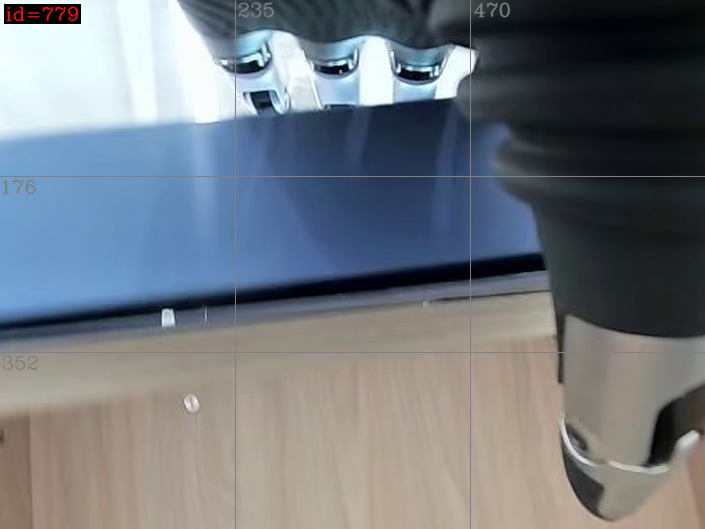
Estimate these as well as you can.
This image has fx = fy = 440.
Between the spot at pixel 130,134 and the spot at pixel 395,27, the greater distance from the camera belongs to the spot at pixel 130,134.
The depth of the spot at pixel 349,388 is 348 mm.
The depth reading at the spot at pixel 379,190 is 106 mm.
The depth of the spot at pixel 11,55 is 164 mm.
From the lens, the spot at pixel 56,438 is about 327 mm away.
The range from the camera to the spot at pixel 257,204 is 101 mm.
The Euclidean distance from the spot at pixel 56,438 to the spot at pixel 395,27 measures 374 mm.
